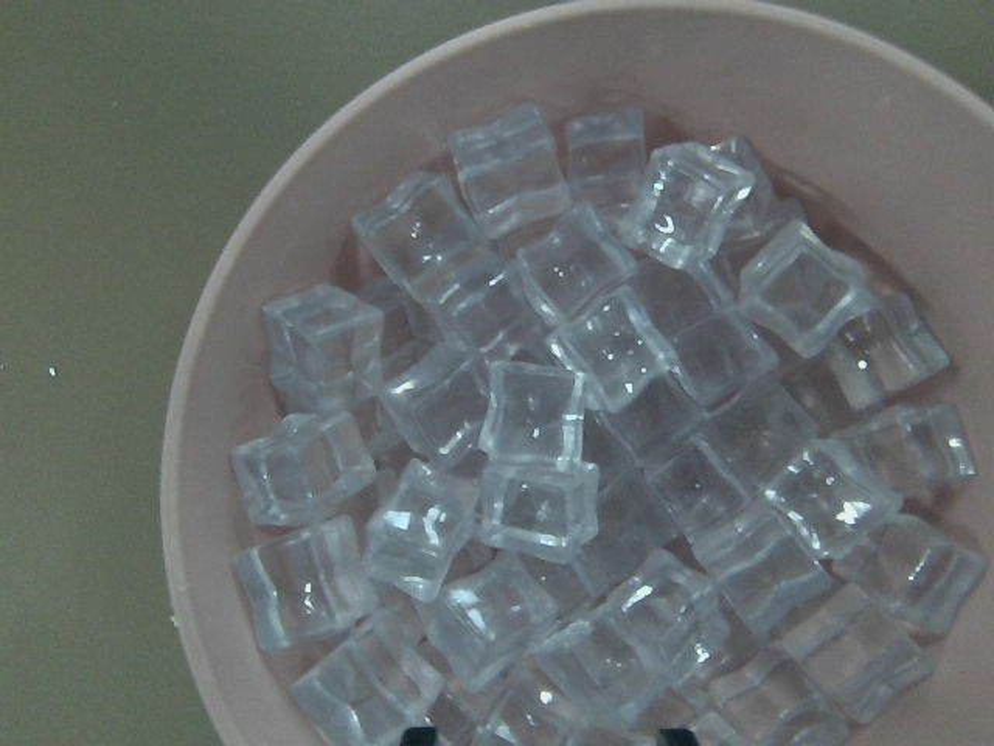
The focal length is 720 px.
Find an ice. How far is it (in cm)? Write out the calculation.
Location: (305, 583)
Opposite edges: (250, 604), (360, 567)
Apparent size = √((360 − 250)² + (604 − 567)²) = 116 px
Physical size ≈ 2.5 cm
Depth = focal length × physical size ÷ apparent size = 720 × 2.5 ÷ 116 = 15.5 cm
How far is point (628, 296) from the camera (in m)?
0.18
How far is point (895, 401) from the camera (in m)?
0.18
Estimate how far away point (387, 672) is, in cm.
16.0
